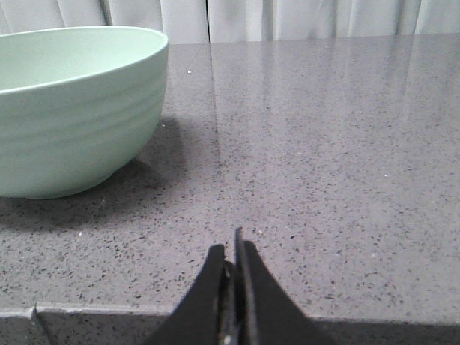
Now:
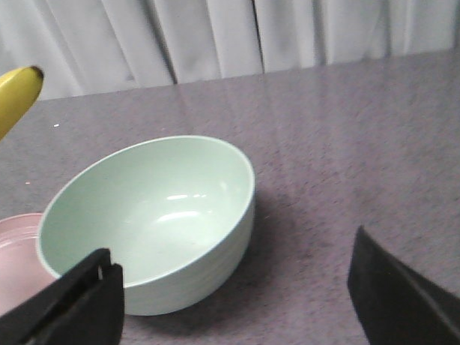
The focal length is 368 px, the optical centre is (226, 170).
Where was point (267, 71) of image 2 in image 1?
[212, 42]
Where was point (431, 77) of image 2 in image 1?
[372, 52]
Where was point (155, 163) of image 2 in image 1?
[54, 56]
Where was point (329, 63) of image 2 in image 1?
[275, 39]
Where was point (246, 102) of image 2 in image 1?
[185, 59]
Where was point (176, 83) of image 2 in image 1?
hidden
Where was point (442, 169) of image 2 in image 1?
[379, 106]
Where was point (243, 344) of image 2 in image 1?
[123, 238]
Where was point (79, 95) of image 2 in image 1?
out of view
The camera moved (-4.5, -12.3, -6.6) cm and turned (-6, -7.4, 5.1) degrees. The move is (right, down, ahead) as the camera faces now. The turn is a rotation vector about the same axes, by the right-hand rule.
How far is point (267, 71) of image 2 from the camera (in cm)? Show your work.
In image 1: (212, 42)
Lens distortion: small
Without the rotation = (212, 42) rotated by (6, 7.4, -5.1) degrees = (246, -4)
Disparity in y = -4 - 71 = -75 px
Pixels from centre = -4 - 170 = -174 px
Depth = (focal length × move down - pixels from centre × move ahead) / disparity = (368 × (-12.3) - (-174) × (-6.6)) / (-75) = (-4526.4 - 1148.4) / (-75) = -5674.8 / (-75) = 75.7 cm
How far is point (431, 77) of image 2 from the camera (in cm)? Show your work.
In image 1: (372, 52)
Lens distortion: small
Without the rotation = (372, 52) rotated by (6, 7.4, -5.1) degrees = (424, -18)
Disparity in y = -18 - 77 = -95 px
Pixels from centre = -18 - 170 = -188 px
Depth = (focal length × move down - pixels from centre × move ahead) / disparity = (368 × (-12.3) - (-188) × (-6.6)) / (-95) = (-4526.4 - 1240.8) / (-95) = -5767.2 / (-95) = 60.7 cm
